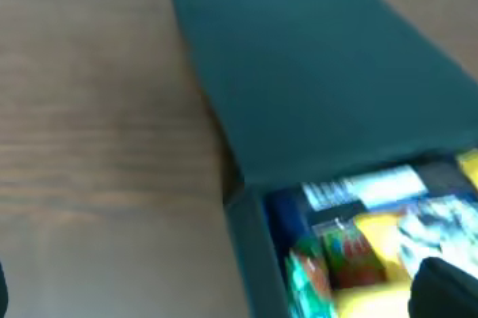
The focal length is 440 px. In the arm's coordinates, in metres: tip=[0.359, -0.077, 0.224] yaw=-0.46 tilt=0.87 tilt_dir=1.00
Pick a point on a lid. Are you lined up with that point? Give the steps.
Lid: pixel (341, 97)
Where the gripper would land, going straight down: (156, 301)
Error right in the image ≈ 0.124 m
Error up in the image ≈ 0.137 m
Image right, in the arm's axes = (cos(yaw), sin(yaw)) = (cos(-0.46), sin(-0.46)) = (0.896, -0.444)
Image up, in the arm's axes = (-sin(yaw), cos(yaw)) = (0.444, 0.896)
Move = error right · image right + error up · image up = 0.124 · (0.896, -0.444) + 0.137 · (0.444, 0.896) = (0.172, 0.068) m
New position = tip + move = (0.359, -0.077) + (0.172, 0.068) = (0.531, -0.009) m
Length of the move = √(0.172² + 0.068²) = 0.185 m
Lined up (within 0.02 m)? 0.185 ≥ 0.02, so no
